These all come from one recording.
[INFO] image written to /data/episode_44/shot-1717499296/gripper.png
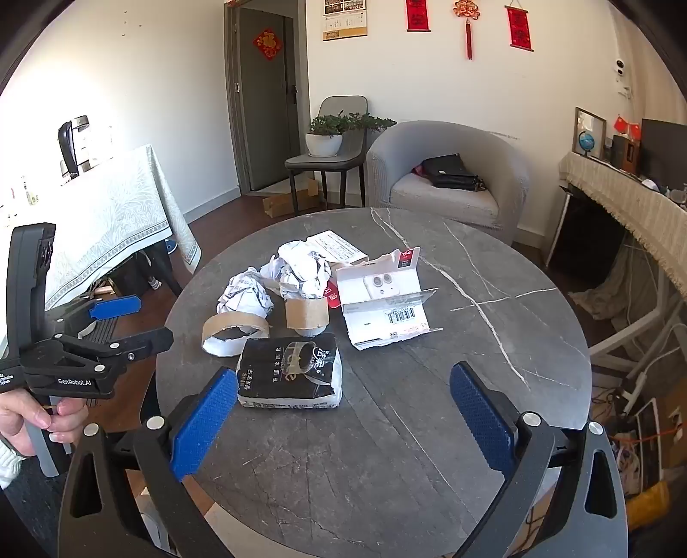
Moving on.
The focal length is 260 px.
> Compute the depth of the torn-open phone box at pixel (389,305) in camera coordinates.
215 mm
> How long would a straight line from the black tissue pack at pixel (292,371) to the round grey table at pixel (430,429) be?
104 mm
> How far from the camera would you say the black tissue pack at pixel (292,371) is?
173 mm
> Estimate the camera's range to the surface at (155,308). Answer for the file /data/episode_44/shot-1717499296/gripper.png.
1056 mm
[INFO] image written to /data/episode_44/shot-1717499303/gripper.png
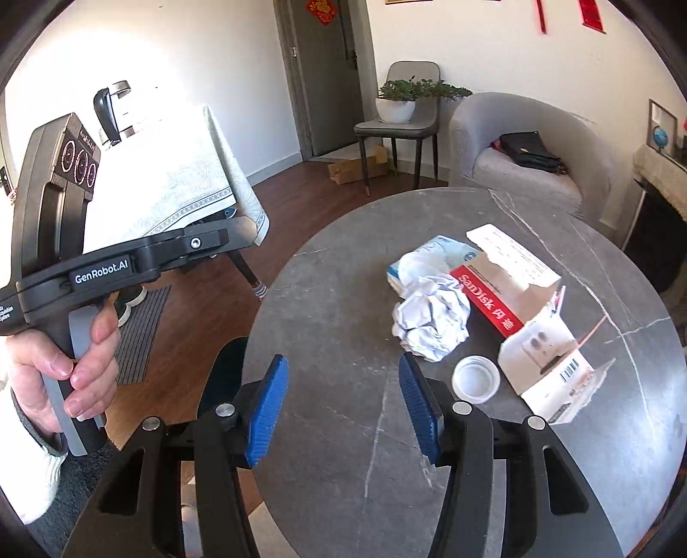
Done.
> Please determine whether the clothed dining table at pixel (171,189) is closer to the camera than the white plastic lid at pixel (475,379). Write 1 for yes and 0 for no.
0
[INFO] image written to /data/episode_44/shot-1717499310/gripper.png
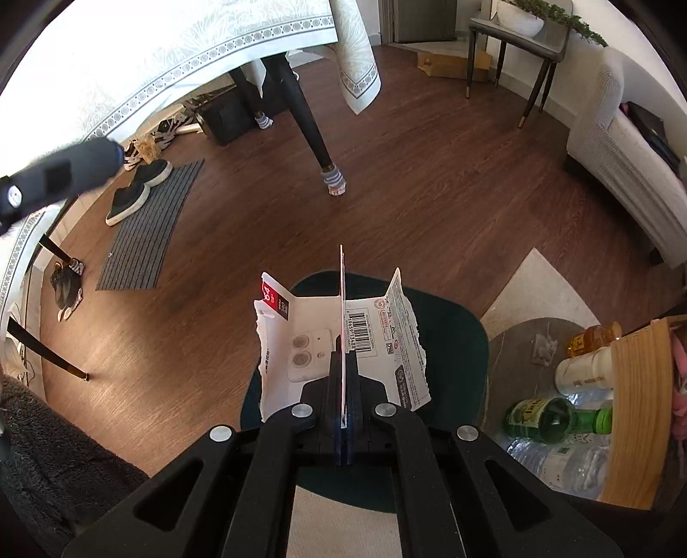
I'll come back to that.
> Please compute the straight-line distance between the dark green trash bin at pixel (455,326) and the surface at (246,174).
810 mm
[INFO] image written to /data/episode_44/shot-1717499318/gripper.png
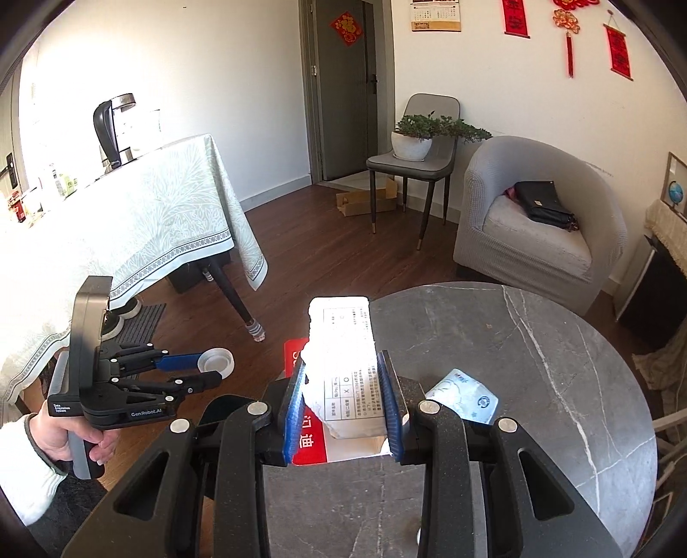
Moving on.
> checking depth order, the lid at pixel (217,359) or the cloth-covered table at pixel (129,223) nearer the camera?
the lid
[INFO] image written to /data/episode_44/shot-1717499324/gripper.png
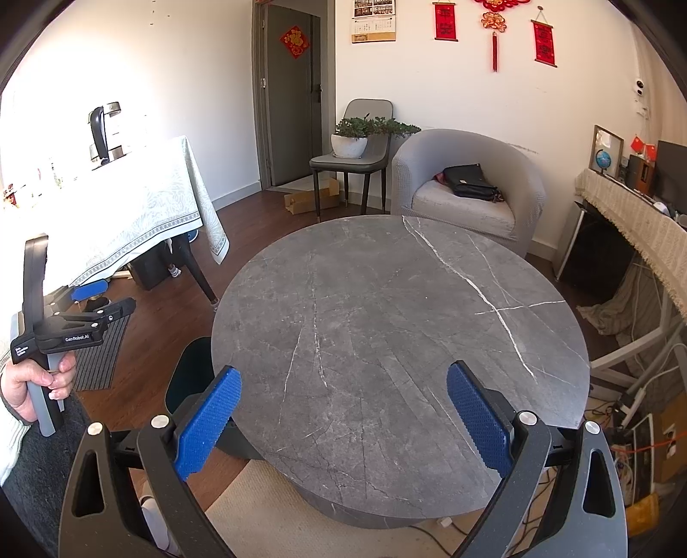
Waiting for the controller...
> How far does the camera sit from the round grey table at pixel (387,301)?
303 mm
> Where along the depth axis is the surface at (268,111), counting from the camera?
1975 mm
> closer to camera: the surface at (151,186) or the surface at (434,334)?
the surface at (434,334)
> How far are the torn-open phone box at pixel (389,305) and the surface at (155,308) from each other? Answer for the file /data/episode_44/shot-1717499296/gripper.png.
1279 mm
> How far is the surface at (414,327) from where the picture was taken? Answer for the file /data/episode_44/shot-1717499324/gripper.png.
269 mm
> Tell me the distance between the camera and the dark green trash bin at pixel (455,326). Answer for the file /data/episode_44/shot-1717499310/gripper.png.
247 mm
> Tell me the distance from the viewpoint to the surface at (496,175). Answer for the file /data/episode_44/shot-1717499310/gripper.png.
683 mm
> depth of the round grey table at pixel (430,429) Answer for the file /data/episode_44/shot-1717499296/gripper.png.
156 mm
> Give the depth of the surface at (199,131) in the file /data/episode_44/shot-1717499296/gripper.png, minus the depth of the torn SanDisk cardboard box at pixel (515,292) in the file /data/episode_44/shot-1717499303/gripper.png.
1499 mm
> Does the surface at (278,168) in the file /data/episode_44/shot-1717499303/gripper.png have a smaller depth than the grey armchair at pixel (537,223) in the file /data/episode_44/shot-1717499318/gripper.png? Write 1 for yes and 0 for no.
0
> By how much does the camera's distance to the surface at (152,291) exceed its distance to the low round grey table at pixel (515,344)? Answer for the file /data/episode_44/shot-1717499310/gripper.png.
277 mm
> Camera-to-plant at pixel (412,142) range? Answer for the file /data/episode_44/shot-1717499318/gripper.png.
1148 mm
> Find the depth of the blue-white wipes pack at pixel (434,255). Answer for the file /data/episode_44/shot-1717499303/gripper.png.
213 mm
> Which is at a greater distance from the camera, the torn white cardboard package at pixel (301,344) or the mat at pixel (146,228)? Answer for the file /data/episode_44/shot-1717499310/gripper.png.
the mat
